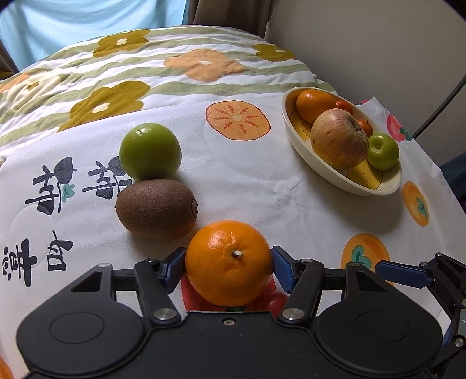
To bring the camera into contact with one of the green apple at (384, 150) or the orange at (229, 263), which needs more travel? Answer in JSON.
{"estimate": "the green apple"}
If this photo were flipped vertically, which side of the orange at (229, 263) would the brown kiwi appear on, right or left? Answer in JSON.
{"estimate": "left"}
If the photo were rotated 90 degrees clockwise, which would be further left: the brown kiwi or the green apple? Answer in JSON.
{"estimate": "the brown kiwi"}
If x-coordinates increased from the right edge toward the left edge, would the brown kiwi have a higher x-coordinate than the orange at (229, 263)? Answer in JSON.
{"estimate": "yes"}
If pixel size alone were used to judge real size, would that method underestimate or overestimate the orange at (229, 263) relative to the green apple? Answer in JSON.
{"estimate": "overestimate"}
